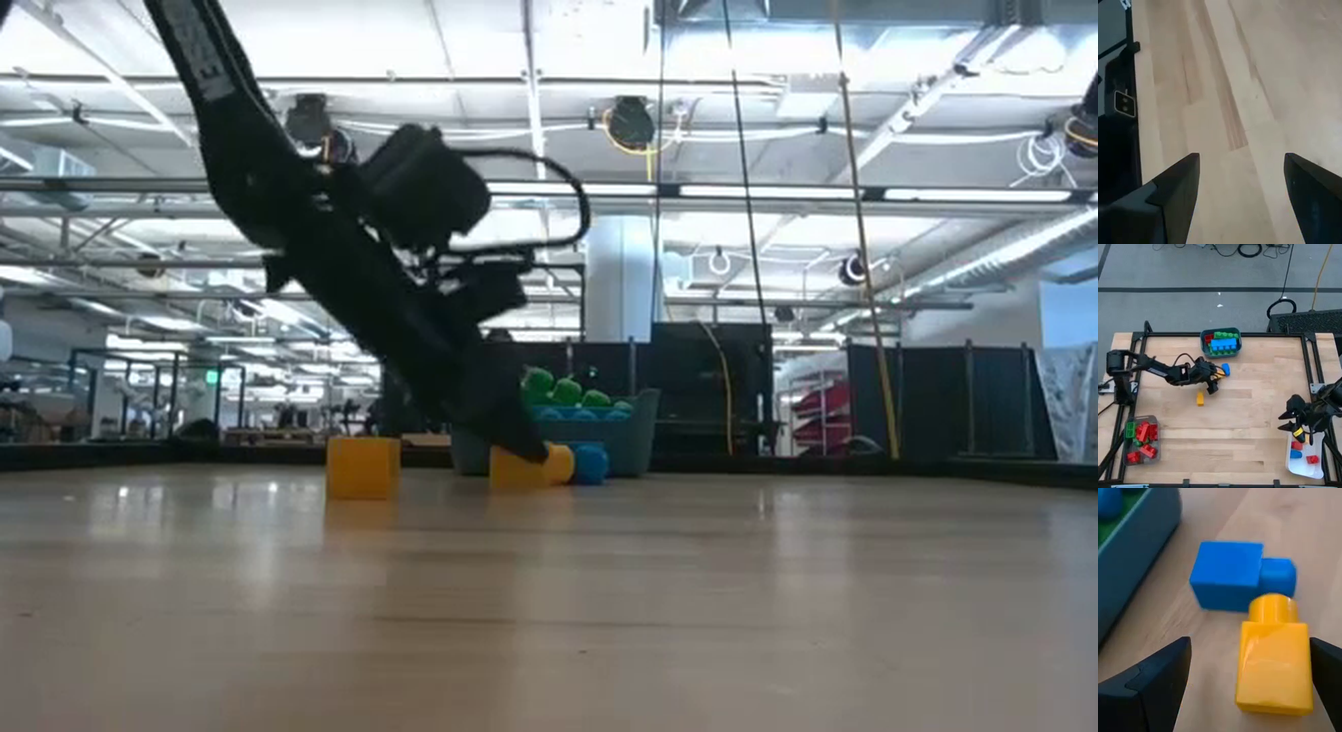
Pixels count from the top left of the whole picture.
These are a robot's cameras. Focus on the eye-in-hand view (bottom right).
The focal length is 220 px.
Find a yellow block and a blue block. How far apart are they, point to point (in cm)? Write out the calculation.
Yellow block: pixel (1273, 664), depth ≈ 9.4 cm
Blue block: pixel (1227, 576), depth ≈ 12.2 cm
Offset across the image ≈ 4.7 cm
Depth offset = 12.2 - 9.4 = 2.8 cm
Distance = √(offset across the image² + depth offset²) = √(4.7² + 2.8²) = 5.5 cm
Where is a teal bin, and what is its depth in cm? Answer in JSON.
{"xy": [1111, 576], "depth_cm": 12.7}
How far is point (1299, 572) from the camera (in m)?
0.153
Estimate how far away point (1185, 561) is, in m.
0.173
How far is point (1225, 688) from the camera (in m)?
0.121
